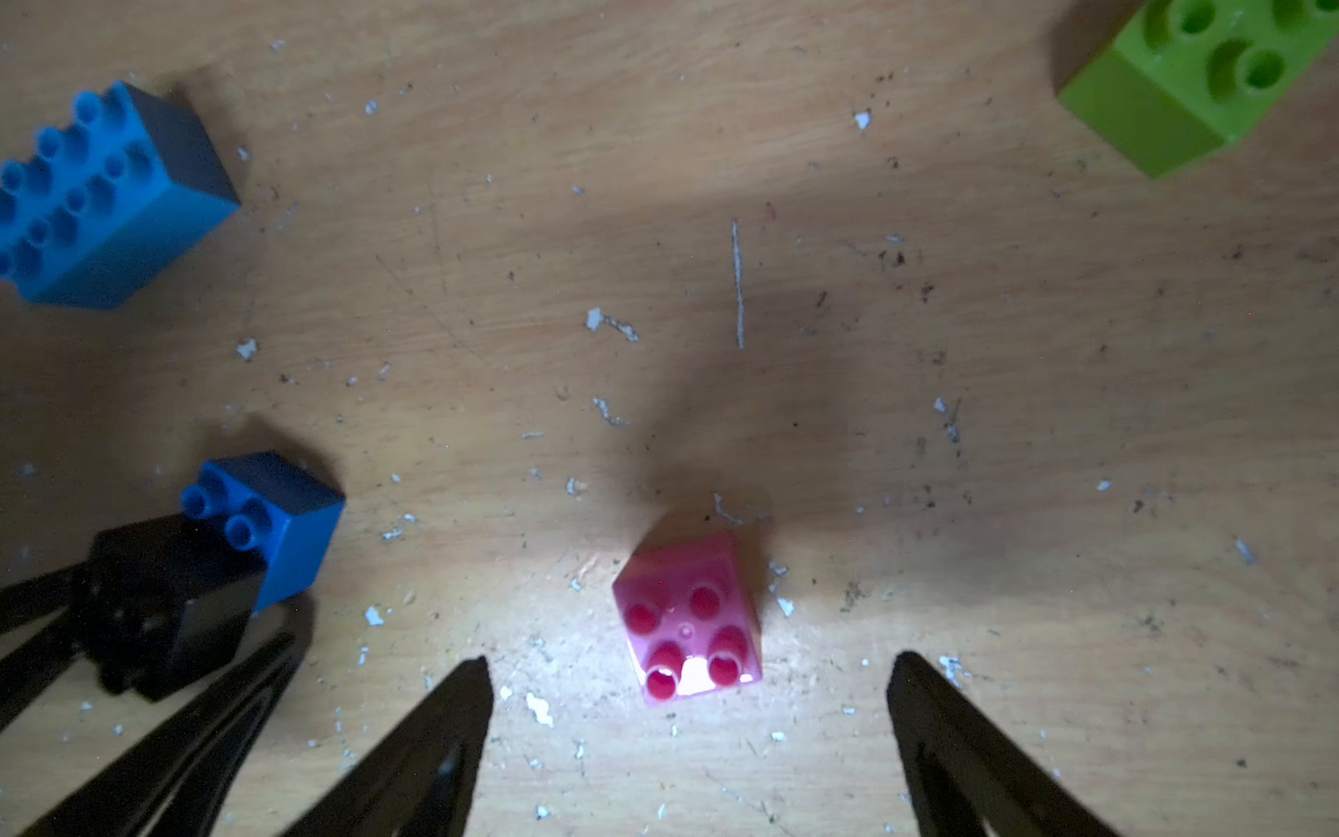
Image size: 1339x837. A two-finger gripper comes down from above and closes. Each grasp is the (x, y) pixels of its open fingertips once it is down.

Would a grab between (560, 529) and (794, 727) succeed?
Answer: Yes

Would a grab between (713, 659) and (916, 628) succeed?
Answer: No

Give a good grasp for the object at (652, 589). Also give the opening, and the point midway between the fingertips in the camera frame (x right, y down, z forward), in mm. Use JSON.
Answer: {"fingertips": [[600, 620], [787, 581]], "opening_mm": 54, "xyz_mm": [4, 48, 131]}

